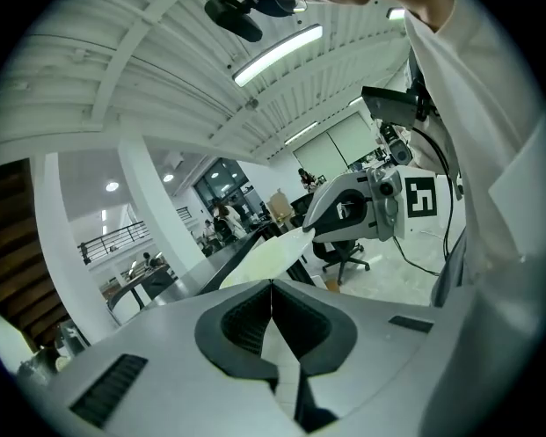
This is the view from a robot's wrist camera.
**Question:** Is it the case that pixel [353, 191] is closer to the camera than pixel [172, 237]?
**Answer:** Yes.

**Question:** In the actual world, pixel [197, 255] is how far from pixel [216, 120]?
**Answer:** Approximately 212 cm.

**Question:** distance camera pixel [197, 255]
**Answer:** Approximately 98 cm.

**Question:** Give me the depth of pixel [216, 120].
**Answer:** 179 cm, roughly.

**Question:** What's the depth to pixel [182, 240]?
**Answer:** Looks like 93 cm.

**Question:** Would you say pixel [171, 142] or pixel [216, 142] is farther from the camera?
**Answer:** Pixel [216, 142], by depth.

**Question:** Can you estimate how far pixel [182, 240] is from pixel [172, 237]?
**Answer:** 8 cm or so.

